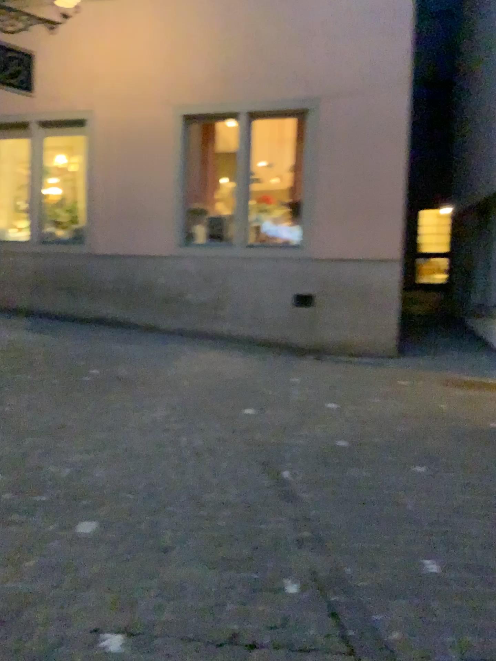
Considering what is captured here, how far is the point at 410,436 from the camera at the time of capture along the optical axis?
4109mm

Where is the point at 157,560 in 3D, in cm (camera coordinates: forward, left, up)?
(232, 38, -100)

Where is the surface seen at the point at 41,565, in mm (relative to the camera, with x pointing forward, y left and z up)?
(2227, 829, -978)

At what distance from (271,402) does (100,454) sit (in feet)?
6.10

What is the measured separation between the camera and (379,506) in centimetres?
297

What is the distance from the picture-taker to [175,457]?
347 centimetres

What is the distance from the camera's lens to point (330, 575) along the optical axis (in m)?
2.31

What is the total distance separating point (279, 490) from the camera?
3.11 m

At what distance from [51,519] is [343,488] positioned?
1.59 m

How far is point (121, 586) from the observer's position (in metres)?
2.13

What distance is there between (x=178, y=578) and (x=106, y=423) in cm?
194

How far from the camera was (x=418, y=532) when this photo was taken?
8.85 feet

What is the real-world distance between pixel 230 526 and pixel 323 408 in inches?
88.3

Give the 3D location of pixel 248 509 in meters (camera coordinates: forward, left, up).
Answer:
(2.87, -0.01, -0.96)

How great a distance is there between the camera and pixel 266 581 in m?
2.24

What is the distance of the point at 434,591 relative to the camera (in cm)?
222
